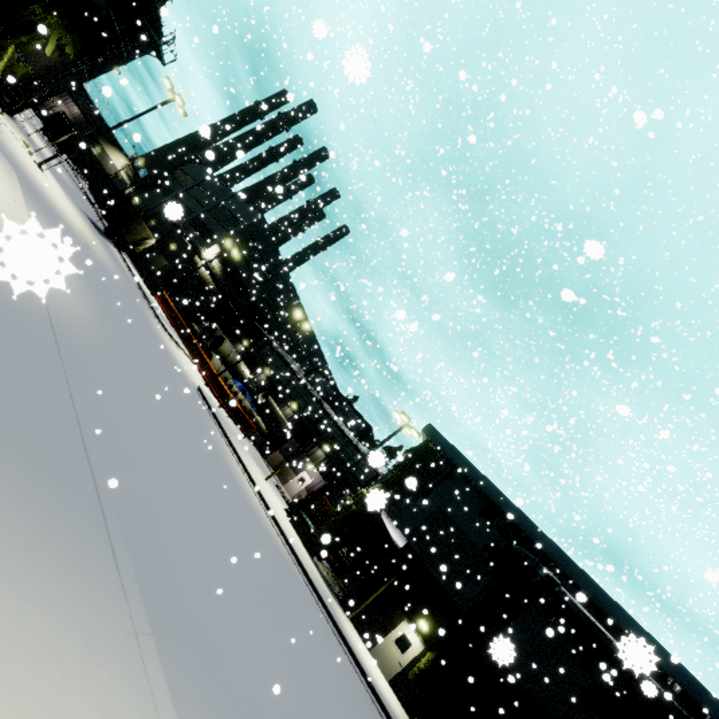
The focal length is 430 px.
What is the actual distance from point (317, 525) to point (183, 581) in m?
20.7

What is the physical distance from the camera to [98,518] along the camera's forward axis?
19.3 ft

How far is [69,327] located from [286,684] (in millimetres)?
10254

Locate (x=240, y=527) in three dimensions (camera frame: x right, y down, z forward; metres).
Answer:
(-4.13, 5.84, 14.73)

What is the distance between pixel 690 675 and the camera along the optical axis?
717 inches

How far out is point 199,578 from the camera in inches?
337

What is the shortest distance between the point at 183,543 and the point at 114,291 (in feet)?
61.4

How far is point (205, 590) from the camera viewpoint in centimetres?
849

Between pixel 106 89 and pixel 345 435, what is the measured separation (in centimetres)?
3463

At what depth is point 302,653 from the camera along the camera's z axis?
1185 cm

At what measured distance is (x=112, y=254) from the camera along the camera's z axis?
35154 millimetres

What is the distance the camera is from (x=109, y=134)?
74.0 metres

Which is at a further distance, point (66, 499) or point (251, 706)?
point (251, 706)

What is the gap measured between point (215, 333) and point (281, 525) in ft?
82.1

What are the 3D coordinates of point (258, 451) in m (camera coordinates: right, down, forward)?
(-9.82, 8.87, 41.01)

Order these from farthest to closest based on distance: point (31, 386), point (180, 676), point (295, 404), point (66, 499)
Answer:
point (295, 404) → point (31, 386) → point (180, 676) → point (66, 499)

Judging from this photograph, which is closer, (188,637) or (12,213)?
(188,637)

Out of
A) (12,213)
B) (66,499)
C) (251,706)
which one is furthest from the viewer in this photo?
(12,213)

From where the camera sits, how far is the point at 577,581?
20931 millimetres

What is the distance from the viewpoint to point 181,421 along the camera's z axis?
1709cm

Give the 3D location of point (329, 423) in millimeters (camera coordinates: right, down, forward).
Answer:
(-2989, 6182, 41448)

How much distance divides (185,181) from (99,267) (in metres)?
41.9

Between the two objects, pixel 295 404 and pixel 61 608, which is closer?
pixel 61 608
